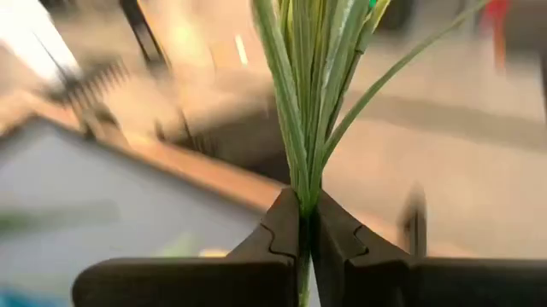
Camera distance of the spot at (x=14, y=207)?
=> around 431 mm
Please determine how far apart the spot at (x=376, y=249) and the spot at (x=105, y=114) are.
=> around 623 mm
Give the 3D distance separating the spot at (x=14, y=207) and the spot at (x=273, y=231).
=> around 552 mm
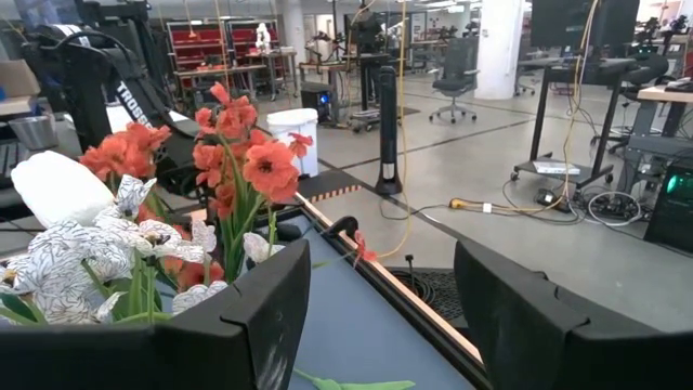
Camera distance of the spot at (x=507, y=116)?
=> around 4963 mm
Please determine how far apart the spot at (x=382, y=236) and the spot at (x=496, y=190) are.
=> around 1183 mm
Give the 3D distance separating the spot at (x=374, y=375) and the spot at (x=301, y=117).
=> around 2978 mm
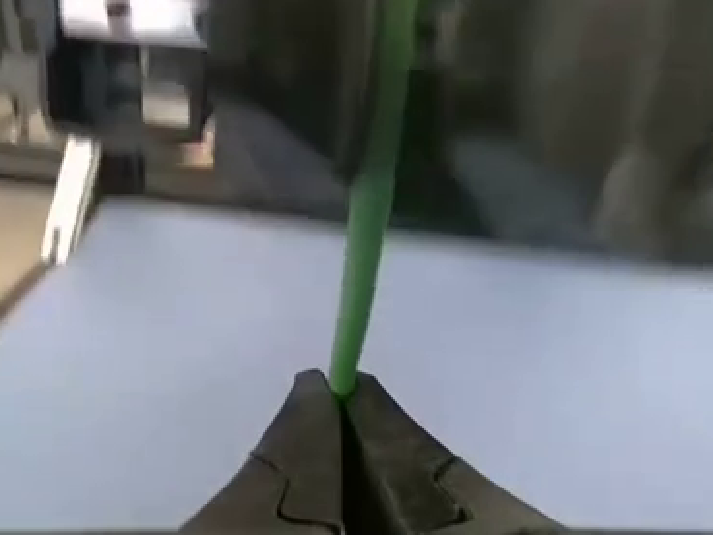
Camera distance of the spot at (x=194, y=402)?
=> around 328 mm
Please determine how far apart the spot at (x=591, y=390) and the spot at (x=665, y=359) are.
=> around 73 mm
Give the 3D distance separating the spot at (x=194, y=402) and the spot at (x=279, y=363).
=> around 59 mm
